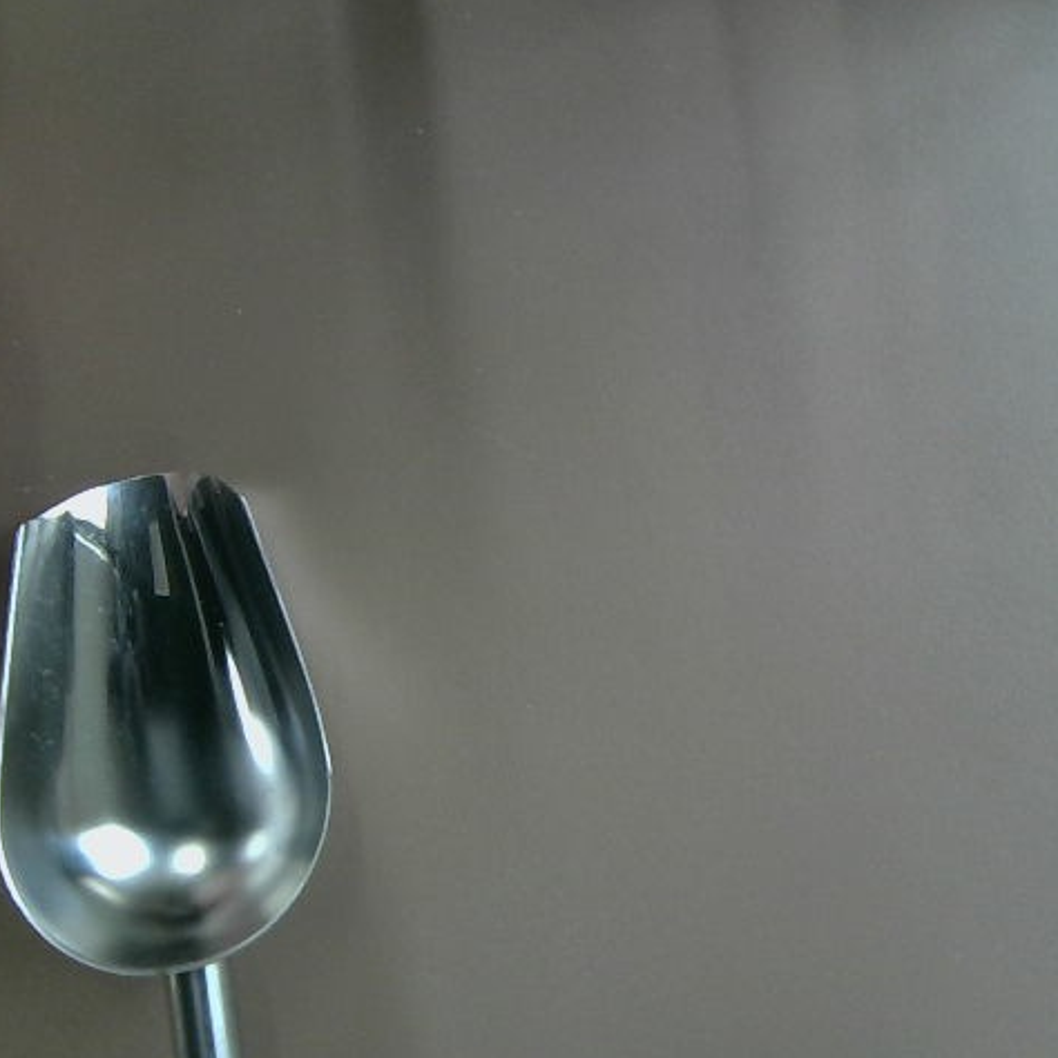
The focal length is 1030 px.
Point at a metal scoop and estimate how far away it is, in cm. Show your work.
Pixel: (155, 733)
Edges: (149, 974), (182, 477)
Size in the image = √((182 - 149)² + (974 - 477)²) = 498 px
True size ≈ 14.5 cm
Depth = focal length · true size / size in the image = 1030 · 14.5 / 498 = 30.0 cm
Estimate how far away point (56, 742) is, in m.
0.302
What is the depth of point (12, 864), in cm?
29.2
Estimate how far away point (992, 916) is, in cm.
35.6
